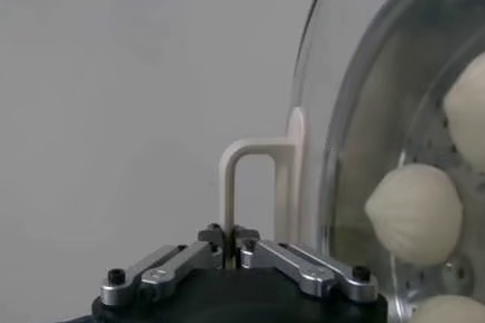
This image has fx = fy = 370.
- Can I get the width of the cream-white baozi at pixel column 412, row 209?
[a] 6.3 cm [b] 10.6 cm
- a
